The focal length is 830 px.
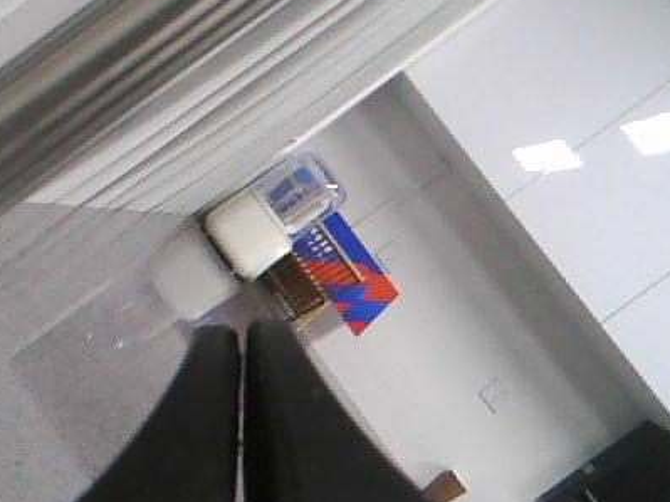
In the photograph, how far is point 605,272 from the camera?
7.811 ft

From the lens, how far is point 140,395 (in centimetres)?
79.8

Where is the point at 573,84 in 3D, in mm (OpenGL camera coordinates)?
(645, 456, -2327)

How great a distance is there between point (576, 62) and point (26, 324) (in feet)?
6.537

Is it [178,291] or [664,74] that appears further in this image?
[664,74]

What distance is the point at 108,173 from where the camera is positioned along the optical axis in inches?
36.63

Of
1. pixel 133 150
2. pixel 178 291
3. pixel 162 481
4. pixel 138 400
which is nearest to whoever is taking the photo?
pixel 162 481

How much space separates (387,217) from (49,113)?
8.338 ft

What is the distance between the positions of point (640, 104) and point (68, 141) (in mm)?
2395

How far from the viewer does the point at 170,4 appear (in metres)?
0.134

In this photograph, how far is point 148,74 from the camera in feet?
0.457

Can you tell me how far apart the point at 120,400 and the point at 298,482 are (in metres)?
0.691

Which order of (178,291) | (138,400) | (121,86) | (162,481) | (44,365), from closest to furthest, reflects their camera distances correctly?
1. (162,481)
2. (121,86)
3. (44,365)
4. (138,400)
5. (178,291)

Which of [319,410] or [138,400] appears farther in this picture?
[138,400]

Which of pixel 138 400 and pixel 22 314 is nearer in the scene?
pixel 22 314

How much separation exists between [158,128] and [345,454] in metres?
0.825

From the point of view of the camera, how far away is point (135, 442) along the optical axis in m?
0.085

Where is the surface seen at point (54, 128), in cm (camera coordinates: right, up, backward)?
(-4.8, 2.1, -13.8)

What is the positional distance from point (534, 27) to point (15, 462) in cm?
208.9

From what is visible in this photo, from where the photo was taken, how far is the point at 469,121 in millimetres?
2321

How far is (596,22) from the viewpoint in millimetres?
2319

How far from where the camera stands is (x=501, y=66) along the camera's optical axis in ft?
7.582

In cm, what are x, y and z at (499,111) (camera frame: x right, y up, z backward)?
(44.9, 38.5, -232.2)
